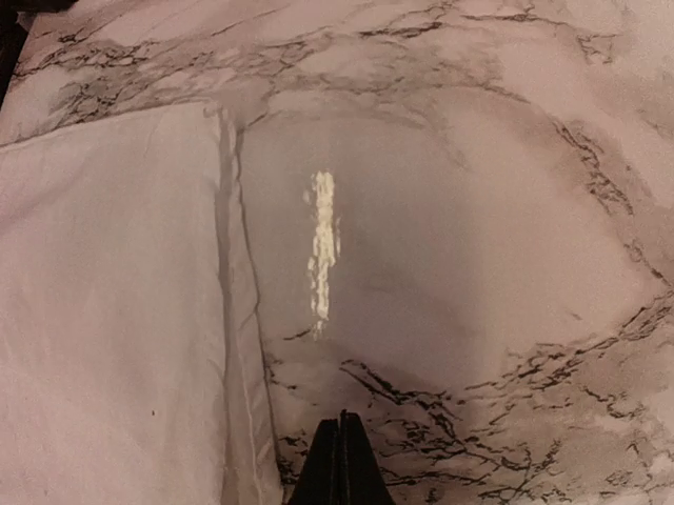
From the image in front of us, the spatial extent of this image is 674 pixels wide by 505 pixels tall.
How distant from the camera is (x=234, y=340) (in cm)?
9.8

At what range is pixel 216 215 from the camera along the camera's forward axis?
0.103m

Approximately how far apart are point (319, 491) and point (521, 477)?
7.5 centimetres

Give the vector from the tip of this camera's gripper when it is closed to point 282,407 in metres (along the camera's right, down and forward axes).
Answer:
(-0.014, -0.006, 0.005)

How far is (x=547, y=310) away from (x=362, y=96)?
8.8cm

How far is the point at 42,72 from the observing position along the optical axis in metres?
0.124

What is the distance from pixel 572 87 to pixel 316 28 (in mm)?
95

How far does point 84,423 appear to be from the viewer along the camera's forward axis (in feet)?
0.315

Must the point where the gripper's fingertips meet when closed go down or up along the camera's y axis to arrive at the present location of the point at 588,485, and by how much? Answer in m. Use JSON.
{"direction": "down", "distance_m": 0.032}

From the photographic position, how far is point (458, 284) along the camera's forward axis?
0.325 feet

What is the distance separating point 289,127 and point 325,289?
51mm

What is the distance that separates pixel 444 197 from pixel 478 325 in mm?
39

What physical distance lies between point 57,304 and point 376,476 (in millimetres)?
115

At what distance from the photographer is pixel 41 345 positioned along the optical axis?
3.97 inches

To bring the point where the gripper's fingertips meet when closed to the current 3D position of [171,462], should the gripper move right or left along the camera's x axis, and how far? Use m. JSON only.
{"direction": "left", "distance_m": 0.050}

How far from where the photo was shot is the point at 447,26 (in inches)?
4.28

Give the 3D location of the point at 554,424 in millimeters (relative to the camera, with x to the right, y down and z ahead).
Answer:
(72, 56, 91)

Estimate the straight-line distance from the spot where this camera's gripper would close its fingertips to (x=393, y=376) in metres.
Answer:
0.024

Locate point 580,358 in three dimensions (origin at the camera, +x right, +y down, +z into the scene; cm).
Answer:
(8.0, 3.4, 9.3)

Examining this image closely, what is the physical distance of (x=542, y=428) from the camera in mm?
92

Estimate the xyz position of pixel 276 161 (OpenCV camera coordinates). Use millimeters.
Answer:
(-16, -27, 106)

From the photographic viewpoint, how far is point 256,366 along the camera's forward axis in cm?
9.9
